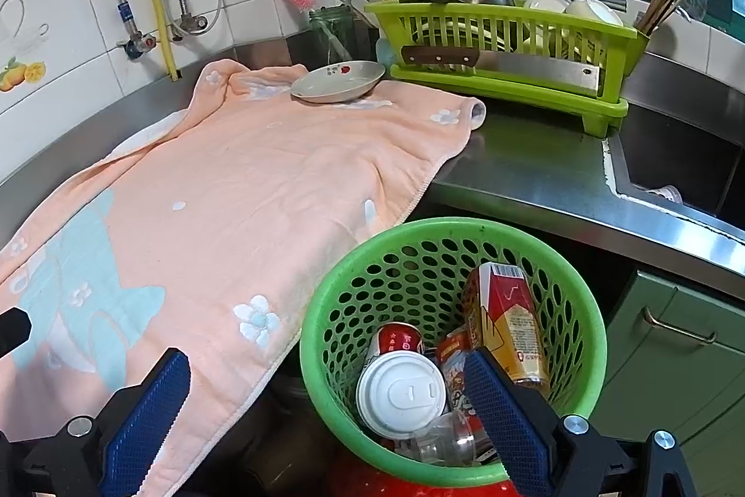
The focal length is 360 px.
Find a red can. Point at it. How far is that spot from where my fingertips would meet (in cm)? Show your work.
Where the fingertips would meet: at (326, 351), depth ≈ 12.9 cm
Red can: at (399, 337), depth ≈ 38.2 cm
Ahead = object depth − fingertip depth = 38.2 − 12.9 = 25.3 cm
Right of the fingertips ≈ 8.1 cm
Down from the fingertips ≈ 5.7 cm
Straight-line distance = √(ahead² + right² + down²) = √(25.3² + 8.1² + 5.7²) = 27.2 cm
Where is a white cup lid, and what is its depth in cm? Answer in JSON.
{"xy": [401, 393], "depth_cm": 33.2}
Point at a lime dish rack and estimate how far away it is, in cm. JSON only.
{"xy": [502, 27], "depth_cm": 39.6}
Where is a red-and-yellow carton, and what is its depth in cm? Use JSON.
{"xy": [508, 316], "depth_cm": 28.9}
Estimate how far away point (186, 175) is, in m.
0.504
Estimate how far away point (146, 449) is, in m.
0.072
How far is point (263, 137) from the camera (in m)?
0.546
